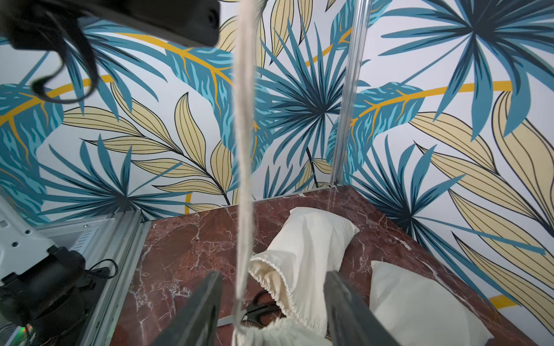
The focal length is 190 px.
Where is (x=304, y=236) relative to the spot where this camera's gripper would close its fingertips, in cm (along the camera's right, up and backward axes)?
(6.6, -7.8, -31.0)

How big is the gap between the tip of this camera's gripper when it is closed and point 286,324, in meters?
0.032

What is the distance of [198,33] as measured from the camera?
8.4 centimetres

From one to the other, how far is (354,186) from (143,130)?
2.363 feet

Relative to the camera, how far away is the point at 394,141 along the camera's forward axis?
55.9cm

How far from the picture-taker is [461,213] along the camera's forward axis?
1.396 feet

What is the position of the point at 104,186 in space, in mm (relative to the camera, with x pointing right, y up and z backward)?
(-498, -45, -576)

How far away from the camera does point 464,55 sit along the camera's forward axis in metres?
0.390

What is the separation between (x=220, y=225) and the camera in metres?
0.577

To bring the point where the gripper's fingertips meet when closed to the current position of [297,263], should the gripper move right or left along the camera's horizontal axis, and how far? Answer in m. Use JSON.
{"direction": "right", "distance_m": 0.043}

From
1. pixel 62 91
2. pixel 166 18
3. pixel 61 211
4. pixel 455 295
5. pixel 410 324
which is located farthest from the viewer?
pixel 61 211

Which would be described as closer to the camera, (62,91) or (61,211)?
(62,91)

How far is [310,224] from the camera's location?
0.458 meters

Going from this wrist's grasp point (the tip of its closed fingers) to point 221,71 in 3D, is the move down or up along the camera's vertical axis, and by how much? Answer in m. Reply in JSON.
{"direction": "up", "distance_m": 0.307}

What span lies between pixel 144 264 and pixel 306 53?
0.693 metres

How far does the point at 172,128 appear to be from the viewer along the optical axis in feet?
1.850

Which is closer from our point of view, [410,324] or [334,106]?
[410,324]

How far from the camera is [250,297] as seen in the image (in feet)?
1.306

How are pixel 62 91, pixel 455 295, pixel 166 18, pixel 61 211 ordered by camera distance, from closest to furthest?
pixel 166 18 → pixel 455 295 → pixel 62 91 → pixel 61 211

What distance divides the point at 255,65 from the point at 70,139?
1.716 feet

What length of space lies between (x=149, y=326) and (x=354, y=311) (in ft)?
1.453

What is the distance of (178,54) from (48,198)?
528mm

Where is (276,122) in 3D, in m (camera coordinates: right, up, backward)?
(0.013, 0.148, -0.655)

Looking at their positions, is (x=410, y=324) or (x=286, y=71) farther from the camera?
(x=286, y=71)

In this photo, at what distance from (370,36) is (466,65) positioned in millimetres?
286

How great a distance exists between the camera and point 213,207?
0.716 meters

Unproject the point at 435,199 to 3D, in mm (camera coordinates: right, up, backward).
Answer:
(398, -66, -473)
